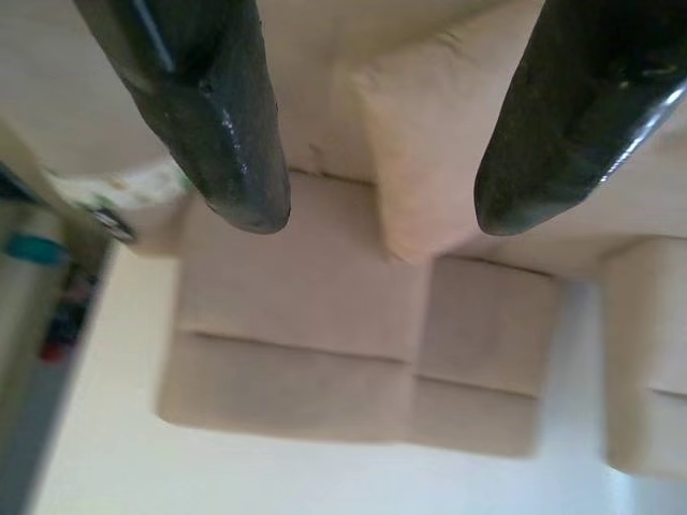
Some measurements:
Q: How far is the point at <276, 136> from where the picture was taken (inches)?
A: The depth is 3.3 in.
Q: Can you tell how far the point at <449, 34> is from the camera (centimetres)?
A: I'd estimate 54.4 cm.
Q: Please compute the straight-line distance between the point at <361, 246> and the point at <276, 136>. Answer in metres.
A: Close to 0.881 m.
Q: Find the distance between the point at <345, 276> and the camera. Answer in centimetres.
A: Approximately 96.2 cm.
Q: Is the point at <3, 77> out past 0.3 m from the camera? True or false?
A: true
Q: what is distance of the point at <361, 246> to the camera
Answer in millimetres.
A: About 965 mm from the camera.
